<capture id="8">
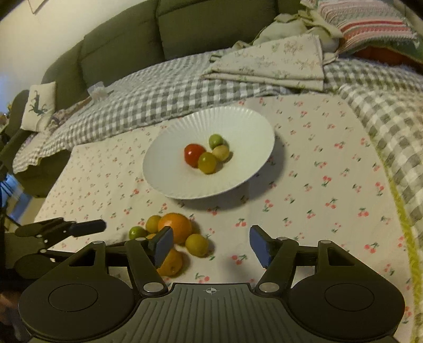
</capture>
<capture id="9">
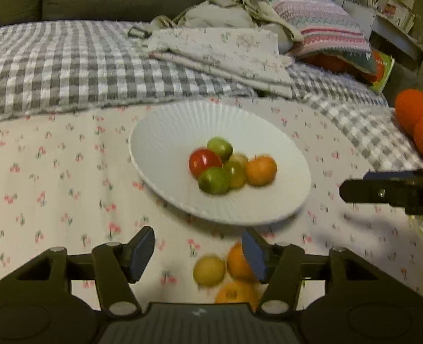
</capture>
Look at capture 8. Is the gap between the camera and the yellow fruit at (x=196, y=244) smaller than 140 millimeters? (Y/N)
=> N
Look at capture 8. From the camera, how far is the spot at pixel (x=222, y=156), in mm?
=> The spot at pixel (x=222, y=156) sits about 300 millimeters away.
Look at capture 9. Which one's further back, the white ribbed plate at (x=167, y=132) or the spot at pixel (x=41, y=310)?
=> The white ribbed plate at (x=167, y=132) is further.
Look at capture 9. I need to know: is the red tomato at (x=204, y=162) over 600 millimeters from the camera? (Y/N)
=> N
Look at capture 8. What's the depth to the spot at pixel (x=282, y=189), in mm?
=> The camera is 251 millimeters from the spot at pixel (x=282, y=189).
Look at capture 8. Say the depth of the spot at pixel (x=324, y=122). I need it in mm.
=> I'd estimate 288 millimeters.
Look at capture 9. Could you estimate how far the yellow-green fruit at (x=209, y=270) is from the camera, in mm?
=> Estimated at 200 millimeters.
